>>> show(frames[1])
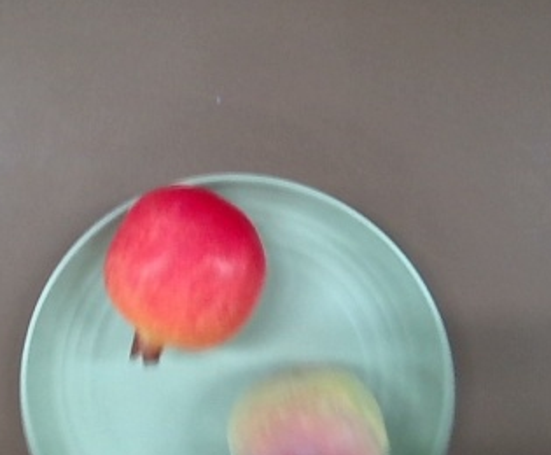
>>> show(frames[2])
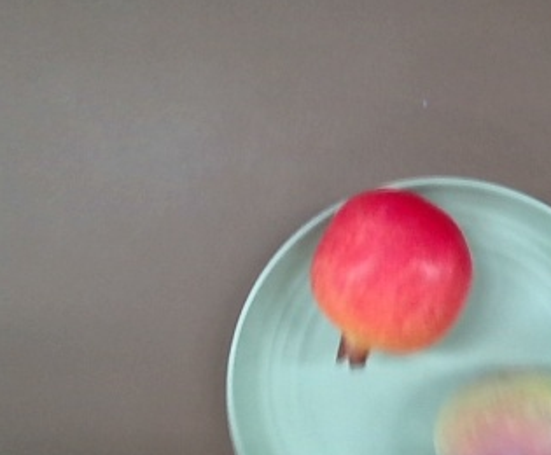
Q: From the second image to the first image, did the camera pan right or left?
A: Right
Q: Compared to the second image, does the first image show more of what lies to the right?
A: Yes
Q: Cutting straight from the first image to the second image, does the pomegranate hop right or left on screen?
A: Right
